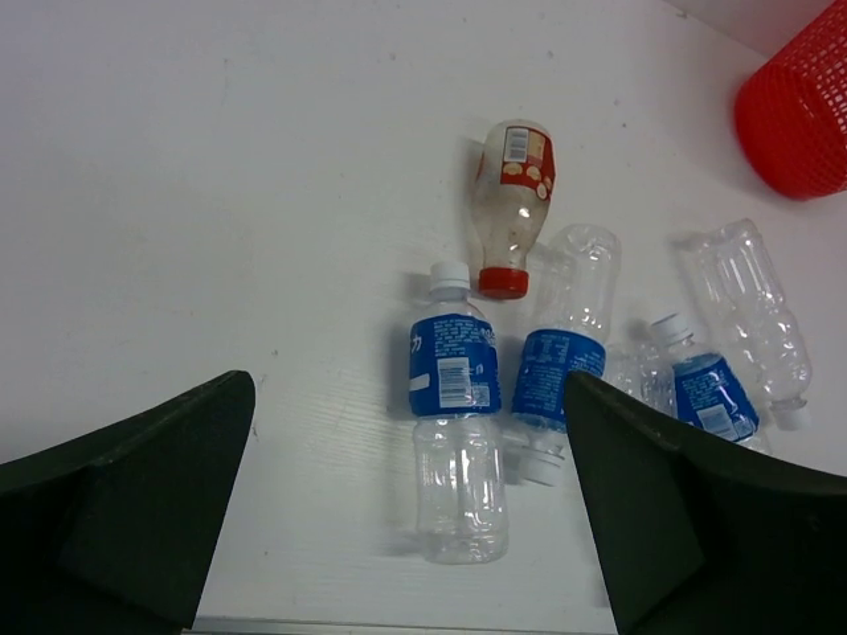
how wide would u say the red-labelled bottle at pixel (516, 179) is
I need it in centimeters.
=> 6.2 cm
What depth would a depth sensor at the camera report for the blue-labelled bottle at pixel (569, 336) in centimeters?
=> 39.3 cm
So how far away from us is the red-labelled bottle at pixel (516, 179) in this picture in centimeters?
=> 41.3 cm
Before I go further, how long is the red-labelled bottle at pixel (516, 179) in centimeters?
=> 15.0 cm
